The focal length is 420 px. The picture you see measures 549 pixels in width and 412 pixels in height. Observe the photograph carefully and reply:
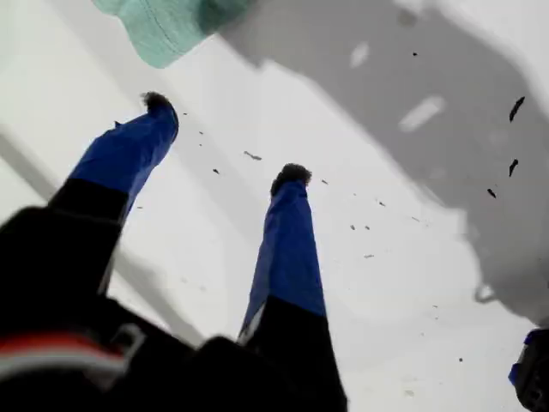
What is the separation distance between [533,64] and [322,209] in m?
0.13

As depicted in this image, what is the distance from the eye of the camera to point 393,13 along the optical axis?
6.85 inches

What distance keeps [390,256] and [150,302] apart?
0.794ft

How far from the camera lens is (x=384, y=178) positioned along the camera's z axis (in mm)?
227

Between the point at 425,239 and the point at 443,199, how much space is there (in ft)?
0.10

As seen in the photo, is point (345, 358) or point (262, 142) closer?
point (262, 142)

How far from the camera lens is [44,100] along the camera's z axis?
10.82 inches

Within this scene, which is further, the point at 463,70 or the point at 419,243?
the point at 419,243

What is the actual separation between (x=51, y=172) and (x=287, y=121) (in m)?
0.20

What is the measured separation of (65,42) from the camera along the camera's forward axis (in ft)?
0.78

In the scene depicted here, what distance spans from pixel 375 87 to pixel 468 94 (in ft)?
0.13

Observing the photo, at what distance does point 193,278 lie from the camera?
1.157ft

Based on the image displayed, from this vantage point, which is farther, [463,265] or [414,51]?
[463,265]

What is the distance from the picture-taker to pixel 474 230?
22.9cm

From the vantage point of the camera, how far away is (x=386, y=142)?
0.21 m

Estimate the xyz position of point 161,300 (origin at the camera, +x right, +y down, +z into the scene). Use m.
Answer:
(-0.103, 0.088, 0.393)

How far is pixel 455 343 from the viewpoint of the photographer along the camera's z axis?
11.60 inches

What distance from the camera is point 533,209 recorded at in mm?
209

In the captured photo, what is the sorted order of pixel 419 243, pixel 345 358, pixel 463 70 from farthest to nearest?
pixel 345 358
pixel 419 243
pixel 463 70

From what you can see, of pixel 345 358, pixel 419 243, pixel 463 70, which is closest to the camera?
pixel 463 70

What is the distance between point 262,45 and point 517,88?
113 mm

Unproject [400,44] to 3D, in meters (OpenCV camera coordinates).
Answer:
(0.055, -0.069, 0.181)

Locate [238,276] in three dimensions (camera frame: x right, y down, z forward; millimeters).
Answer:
(-26, 55, 329)
